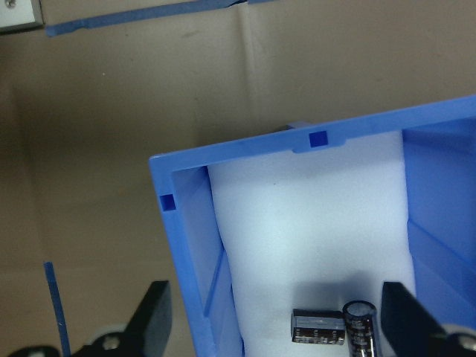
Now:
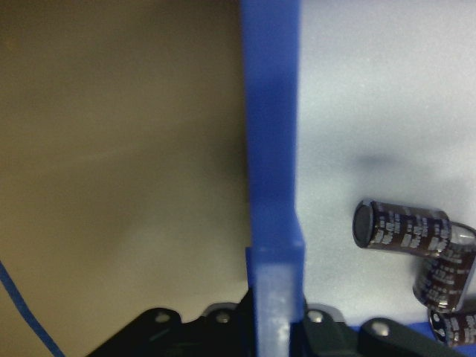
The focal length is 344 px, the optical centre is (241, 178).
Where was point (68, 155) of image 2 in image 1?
[135, 259]
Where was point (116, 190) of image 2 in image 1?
hidden
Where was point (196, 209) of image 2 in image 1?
hidden
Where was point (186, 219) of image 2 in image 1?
hidden
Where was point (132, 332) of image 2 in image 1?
on the gripper
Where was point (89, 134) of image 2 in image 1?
[152, 248]
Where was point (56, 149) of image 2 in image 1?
[128, 254]
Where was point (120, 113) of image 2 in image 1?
hidden
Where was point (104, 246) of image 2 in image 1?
hidden
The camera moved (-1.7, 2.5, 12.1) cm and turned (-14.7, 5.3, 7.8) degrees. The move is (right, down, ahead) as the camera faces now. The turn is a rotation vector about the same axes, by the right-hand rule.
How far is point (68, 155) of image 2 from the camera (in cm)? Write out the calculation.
Match in image 1: (135, 259)
Lens distortion: small
Without the rotation = (135, 259) rotated by (14.7, -5.3, -7.8) degrees = (109, 186)
Disparity in x = 109 - 68 = 41 px
Pixels from centre = 109 - 241 = -132 px
Depth = (focal length · move right - pixels from centre · move ahead) / disparity = (344 · (-1.7) - (-132) · 12.1) / 41 = (-584.8 - (-1597.2)) / 41 = 1012.4 / 41 = 24.7 cm
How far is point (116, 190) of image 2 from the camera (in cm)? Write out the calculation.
Match in image 1: hidden, so can't triangulate
Estimated depth ≈ 25.9 cm
